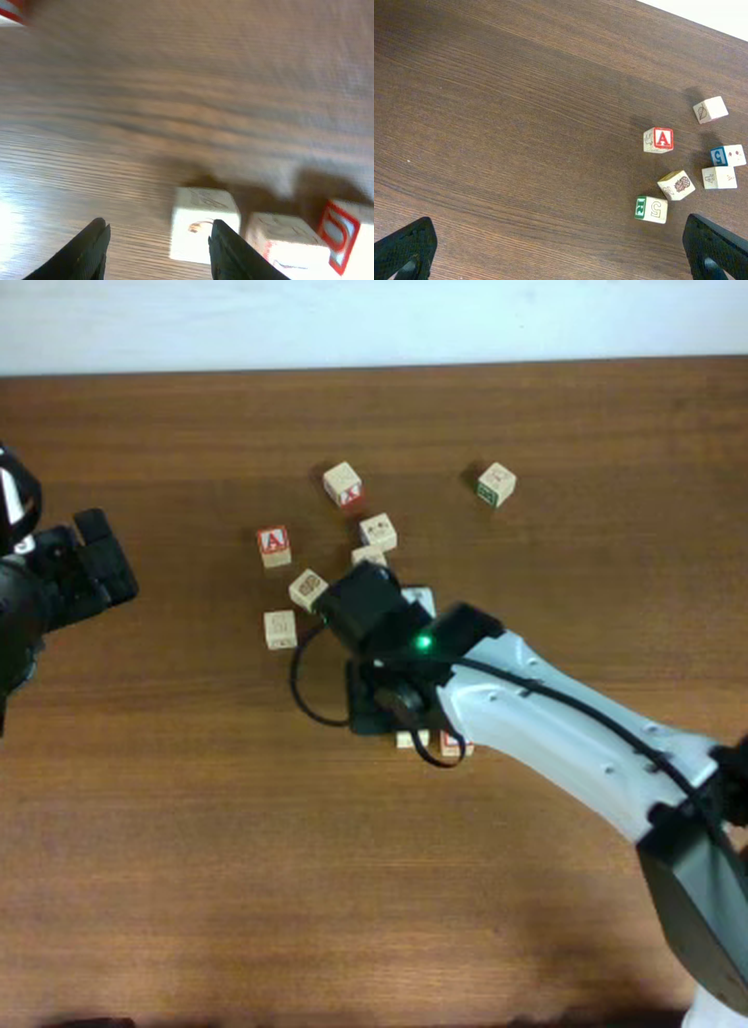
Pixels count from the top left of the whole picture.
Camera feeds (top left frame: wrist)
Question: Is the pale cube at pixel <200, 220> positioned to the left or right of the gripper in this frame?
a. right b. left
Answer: a

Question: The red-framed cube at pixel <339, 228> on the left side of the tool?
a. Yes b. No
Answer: b

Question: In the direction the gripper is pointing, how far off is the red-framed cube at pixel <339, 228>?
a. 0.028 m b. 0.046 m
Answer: a

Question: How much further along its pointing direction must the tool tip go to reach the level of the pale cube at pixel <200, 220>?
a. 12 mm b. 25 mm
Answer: b

